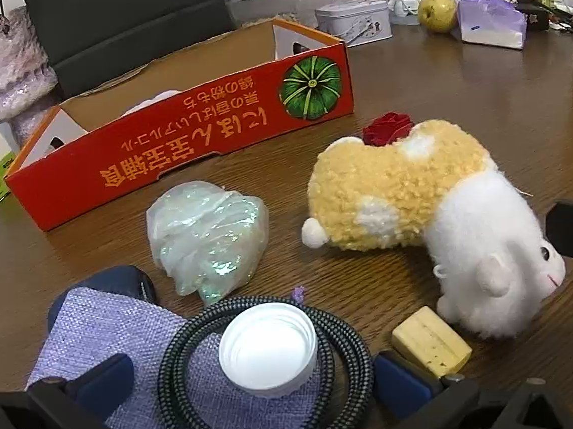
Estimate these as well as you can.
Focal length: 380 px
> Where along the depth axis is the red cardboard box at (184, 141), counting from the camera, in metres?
Around 0.307 metres.
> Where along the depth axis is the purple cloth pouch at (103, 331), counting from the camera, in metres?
Around 0.169 metres.
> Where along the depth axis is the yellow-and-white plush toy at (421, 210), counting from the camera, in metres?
Around 0.162 metres.
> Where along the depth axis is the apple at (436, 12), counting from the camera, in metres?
Around 0.432 metres.
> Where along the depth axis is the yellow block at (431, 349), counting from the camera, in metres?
Around 0.141 metres.
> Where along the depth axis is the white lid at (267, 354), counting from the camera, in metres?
Around 0.139 metres.
